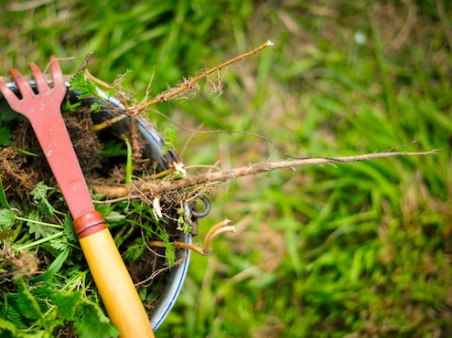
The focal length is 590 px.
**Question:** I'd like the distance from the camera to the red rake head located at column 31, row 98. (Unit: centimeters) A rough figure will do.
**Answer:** 53 cm

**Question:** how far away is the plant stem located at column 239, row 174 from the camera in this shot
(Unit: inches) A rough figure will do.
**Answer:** 21 in

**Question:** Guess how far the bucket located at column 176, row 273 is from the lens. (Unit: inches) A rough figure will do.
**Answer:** 21 in

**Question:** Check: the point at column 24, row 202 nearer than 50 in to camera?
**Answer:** yes

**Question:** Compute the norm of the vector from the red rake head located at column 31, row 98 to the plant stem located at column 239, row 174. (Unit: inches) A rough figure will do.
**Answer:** 8 in

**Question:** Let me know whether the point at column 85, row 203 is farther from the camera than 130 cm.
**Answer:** no

